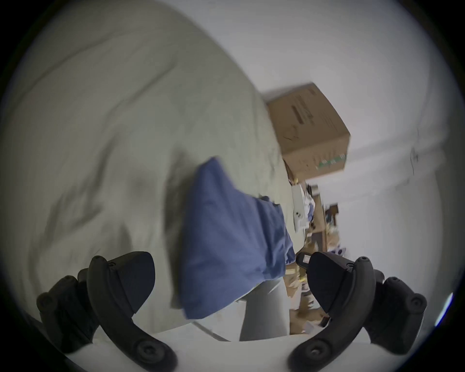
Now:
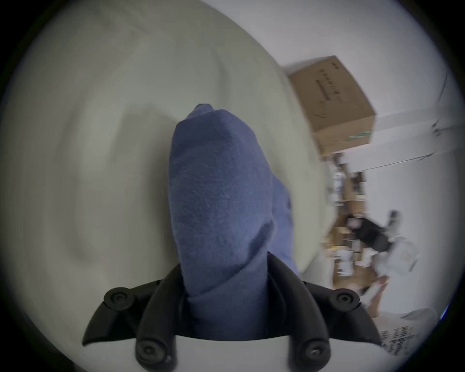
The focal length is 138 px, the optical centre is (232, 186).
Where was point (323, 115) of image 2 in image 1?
[295, 138]
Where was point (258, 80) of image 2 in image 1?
[214, 77]
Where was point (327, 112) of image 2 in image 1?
[299, 136]
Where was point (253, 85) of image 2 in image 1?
[202, 76]
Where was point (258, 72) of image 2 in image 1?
[219, 74]
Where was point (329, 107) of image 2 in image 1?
[301, 130]
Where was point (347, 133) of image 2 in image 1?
[319, 158]
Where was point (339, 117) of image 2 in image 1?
[311, 140]
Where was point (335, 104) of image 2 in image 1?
[308, 127]
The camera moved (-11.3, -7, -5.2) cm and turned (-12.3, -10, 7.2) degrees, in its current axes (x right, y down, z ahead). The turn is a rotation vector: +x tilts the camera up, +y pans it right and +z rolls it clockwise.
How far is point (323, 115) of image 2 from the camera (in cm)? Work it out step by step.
Match in image 1: (295, 138)
Lens distortion: too large to triangulate
Estimated depth ≈ 71.6 cm
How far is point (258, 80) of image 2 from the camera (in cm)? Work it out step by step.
Match in image 1: (214, 77)
Lens distortion: too large to triangulate
Estimated depth ≈ 29.1 cm
